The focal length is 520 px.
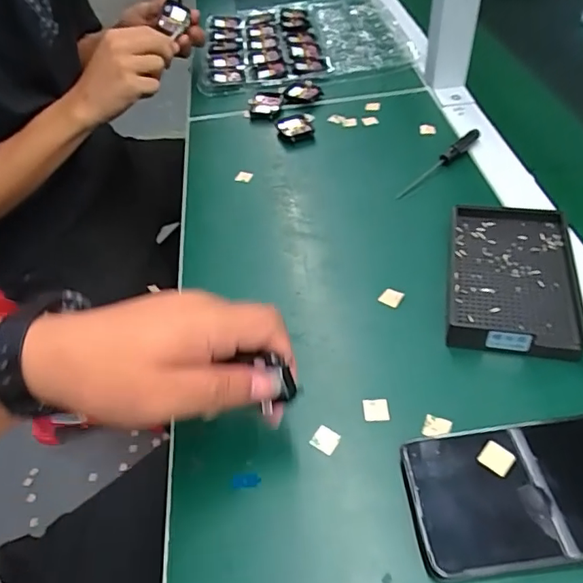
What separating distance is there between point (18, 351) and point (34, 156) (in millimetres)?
432

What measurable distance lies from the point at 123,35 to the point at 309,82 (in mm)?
233

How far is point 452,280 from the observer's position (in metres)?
0.403

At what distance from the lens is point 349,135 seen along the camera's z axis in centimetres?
59.8

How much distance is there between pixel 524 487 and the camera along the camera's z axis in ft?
0.951

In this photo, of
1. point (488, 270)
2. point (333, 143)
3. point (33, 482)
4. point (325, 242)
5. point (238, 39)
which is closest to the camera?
point (488, 270)

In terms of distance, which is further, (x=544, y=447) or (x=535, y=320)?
(x=535, y=320)

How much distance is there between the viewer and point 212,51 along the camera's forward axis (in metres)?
0.756

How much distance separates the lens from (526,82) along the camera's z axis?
708mm

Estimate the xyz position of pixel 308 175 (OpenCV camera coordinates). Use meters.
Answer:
(0.018, -0.120, 0.542)

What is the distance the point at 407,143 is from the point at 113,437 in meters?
0.948

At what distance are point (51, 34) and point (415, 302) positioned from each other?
0.711 metres

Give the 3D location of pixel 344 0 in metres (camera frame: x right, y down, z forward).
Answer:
(0.086, -0.468, 0.838)

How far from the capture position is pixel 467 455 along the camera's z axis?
30.8 centimetres

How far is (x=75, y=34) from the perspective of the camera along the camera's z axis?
0.852 m

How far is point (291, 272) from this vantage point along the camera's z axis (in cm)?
44.6

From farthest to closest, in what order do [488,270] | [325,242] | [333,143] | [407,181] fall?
[333,143]
[407,181]
[325,242]
[488,270]

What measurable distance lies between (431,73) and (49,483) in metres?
1.073

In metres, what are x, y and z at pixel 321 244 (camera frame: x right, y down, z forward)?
(0.027, -0.042, 0.467)

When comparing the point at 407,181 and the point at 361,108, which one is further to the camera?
the point at 361,108

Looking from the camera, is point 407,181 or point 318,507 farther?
point 407,181

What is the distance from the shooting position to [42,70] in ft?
2.555

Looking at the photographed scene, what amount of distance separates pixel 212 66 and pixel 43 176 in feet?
0.916
